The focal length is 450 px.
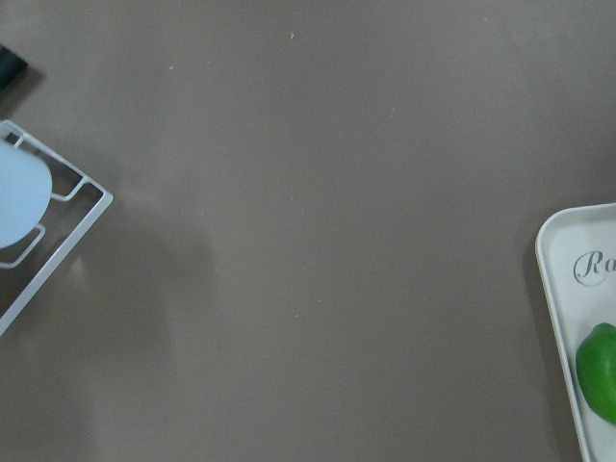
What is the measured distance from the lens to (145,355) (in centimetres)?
36.3

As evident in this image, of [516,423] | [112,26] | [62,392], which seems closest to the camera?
[516,423]

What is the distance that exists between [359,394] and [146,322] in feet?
0.59

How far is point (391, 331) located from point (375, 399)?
2.08 inches

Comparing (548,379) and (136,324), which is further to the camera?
(136,324)

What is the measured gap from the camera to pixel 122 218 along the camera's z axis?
0.39 metres

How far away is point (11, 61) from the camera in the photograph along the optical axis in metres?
0.42

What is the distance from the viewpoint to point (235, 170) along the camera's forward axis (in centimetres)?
39.4

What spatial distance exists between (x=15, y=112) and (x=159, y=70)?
0.468 ft

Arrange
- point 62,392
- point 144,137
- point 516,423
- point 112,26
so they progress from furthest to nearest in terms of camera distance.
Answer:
point 112,26, point 144,137, point 62,392, point 516,423

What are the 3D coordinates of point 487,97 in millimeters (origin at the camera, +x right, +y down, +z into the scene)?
(157, -119, 392)

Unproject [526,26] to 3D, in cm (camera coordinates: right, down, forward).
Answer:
(19.8, -18.9, 40.6)

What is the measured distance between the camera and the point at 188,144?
403 millimetres

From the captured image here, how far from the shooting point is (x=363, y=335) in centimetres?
35.4

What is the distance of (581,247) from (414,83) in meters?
0.20

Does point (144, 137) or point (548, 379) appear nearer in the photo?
point (548, 379)

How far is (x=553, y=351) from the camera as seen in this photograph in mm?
341

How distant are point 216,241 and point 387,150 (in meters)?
0.17

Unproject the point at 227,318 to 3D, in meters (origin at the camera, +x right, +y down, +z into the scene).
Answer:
(-0.066, 0.069, 0.365)

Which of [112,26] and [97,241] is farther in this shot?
[112,26]

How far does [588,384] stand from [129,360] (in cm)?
34.5

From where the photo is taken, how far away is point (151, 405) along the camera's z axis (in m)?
0.35

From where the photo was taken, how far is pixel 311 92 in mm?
406
